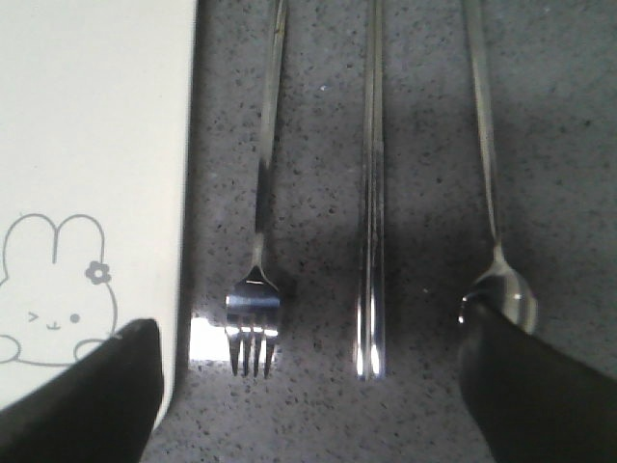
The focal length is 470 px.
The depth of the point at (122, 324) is 22.7 cm.
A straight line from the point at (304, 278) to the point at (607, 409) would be 16.6 cm long.
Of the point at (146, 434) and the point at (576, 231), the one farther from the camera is the point at (576, 231).
